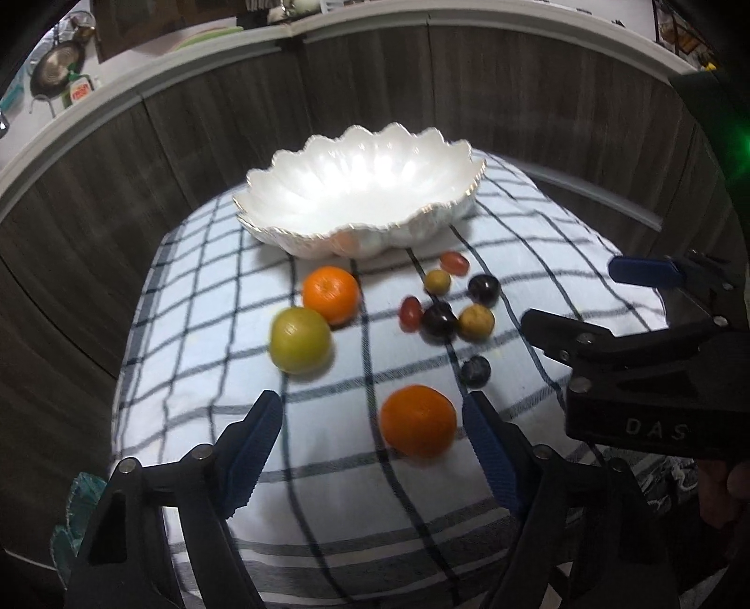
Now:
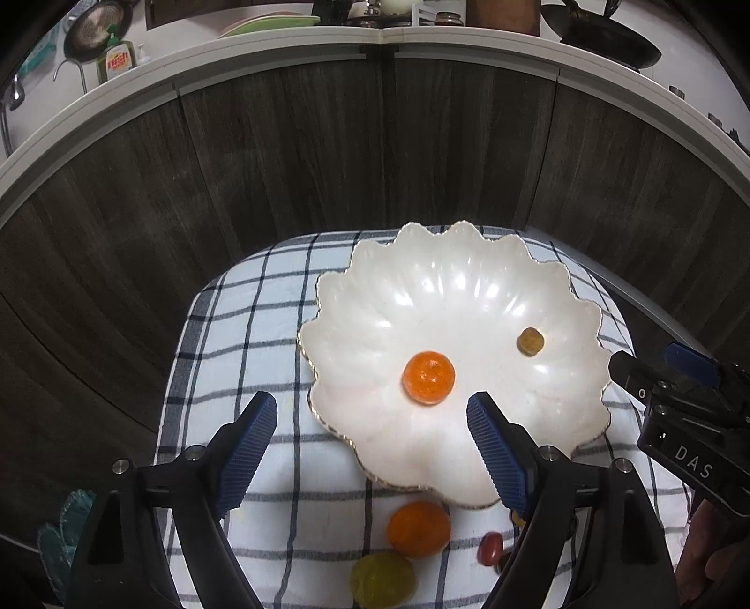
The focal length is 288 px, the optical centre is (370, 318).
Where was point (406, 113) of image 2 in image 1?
[321, 84]
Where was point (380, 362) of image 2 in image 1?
[301, 219]
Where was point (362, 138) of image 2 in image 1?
[289, 112]
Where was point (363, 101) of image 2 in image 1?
[285, 83]
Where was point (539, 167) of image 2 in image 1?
[432, 93]
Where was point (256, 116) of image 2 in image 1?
[201, 106]
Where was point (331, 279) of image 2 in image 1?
[259, 174]
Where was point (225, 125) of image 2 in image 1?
[178, 116]
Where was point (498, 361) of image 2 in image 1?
[394, 200]
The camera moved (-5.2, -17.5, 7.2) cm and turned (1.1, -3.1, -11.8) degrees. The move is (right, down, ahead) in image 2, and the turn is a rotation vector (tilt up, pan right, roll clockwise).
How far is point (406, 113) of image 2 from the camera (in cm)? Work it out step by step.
Same point in image 1: (321, 84)
Lens distortion: too large to triangulate
Estimated depth ≈ 52.6 cm
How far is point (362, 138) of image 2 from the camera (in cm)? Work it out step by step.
Same point in image 1: (289, 112)
Lens distortion: too large to triangulate
Estimated depth ≈ 57.2 cm
